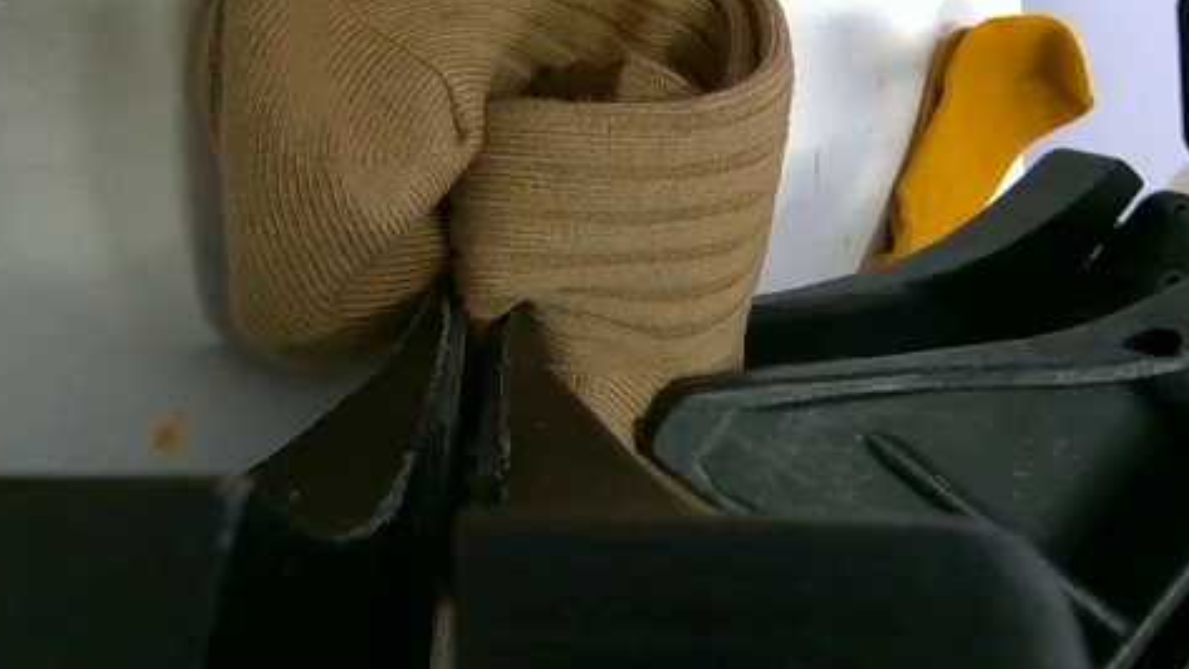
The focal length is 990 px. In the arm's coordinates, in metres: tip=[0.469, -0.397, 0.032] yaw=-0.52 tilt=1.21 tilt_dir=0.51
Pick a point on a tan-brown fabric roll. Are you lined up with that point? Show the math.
Tan-brown fabric roll: at (526, 94)
Where the gripper would land if lowered vertically: (487, 317)
Gap right in the image ≈ -0.008 m (measured parallel to the ground, though from here the point appears right of the landing spot)
Gap up in the image ≈ 0.031 m
Image right, in the arm's axes = (cos(yaw), sin(yaw)) = (cos(-0.52), sin(-0.52)) = (0.868, -0.497)
Image up, in the arm's axes = (-sin(yaw), cos(yaw)) = (0.497, 0.868)
Move = gap right × image right + gap up × image up = -0.008 × (0.868, -0.497) + 0.031 × (0.497, 0.868) = (0.008, 0.031) m
Target = tip + move = (0.469, -0.397) + (0.008, 0.031) = (0.477, -0.366) m
Length of the move = √(0.008² + 0.031²) = 0.032 m
Lined up (within 0.02 m)? 0.032 ≥ 0.02, so no
